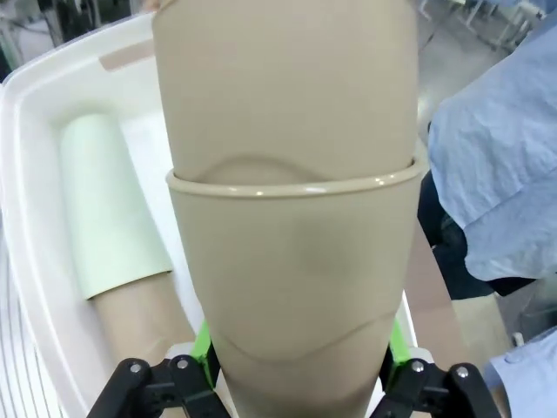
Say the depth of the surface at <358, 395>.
9.6 cm
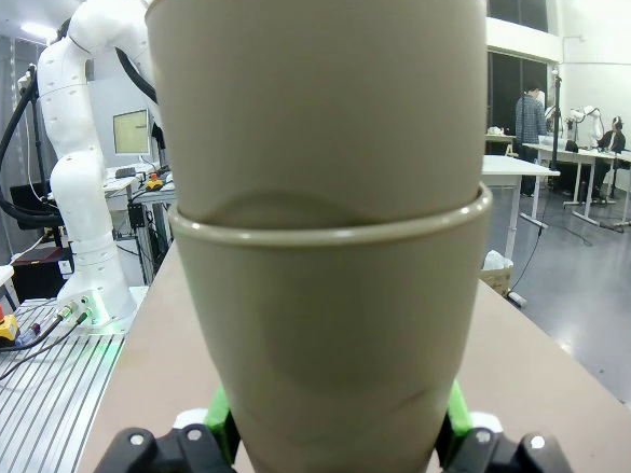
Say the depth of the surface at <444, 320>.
7.3 cm
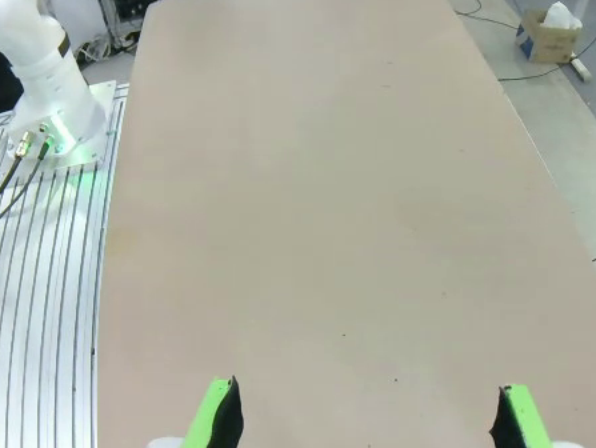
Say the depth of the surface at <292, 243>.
56.9 cm
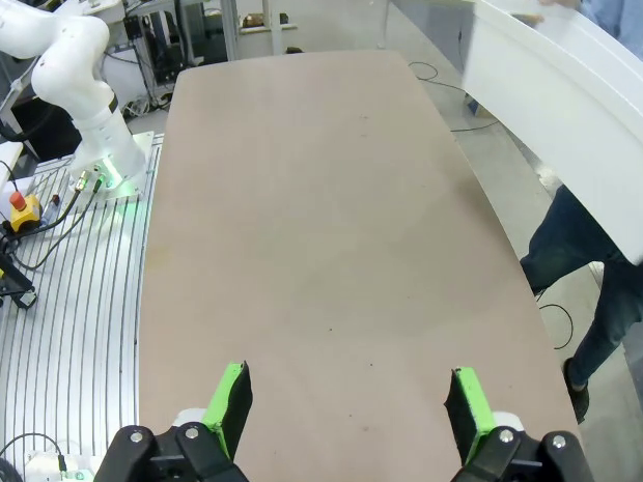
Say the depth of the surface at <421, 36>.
302.3 cm
